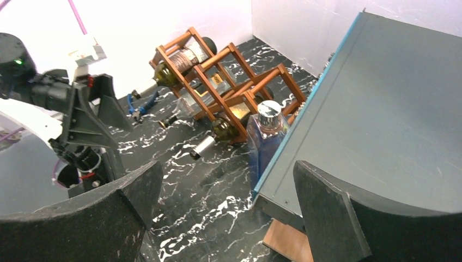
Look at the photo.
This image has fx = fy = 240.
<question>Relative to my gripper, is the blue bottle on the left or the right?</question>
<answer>right</answer>
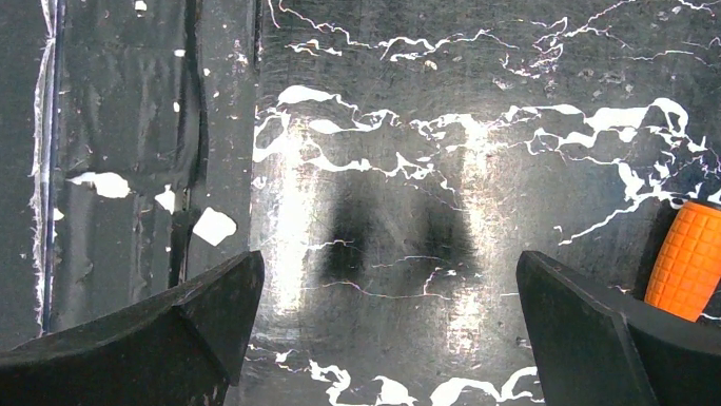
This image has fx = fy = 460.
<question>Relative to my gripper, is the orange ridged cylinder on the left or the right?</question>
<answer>right</answer>
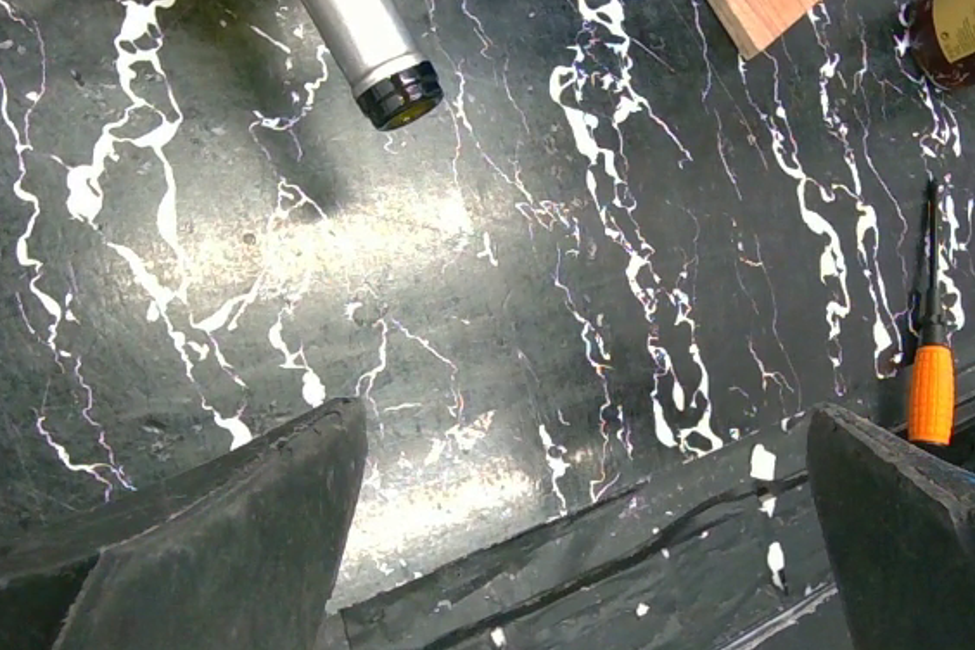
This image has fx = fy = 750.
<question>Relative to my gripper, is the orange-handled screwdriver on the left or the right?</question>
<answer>right</answer>
